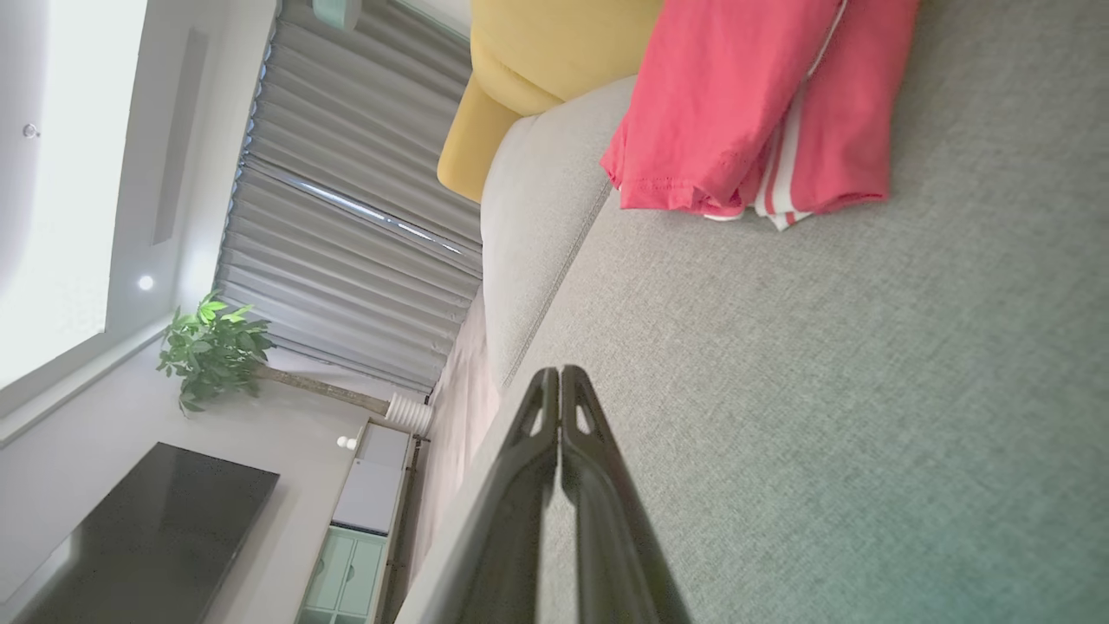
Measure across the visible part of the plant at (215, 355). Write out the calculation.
Real size ≈ 68.3 cm
Opposite edges: (201, 301), (225, 394)
Size in the image = √((225 - 201)² + (394 - 301)²) = 96 px
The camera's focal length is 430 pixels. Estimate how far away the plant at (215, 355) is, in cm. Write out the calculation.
Distance = focal length · real size / size in the image = 430 · 68.3 / 96 = 305.9 cm
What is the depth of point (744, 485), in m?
0.153
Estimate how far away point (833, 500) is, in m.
0.127
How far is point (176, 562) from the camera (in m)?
2.001
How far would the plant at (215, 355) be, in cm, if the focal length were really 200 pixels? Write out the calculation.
Distance = focal length · real size / size in the image = 200 · 68.3 / 96 = 142.3 cm
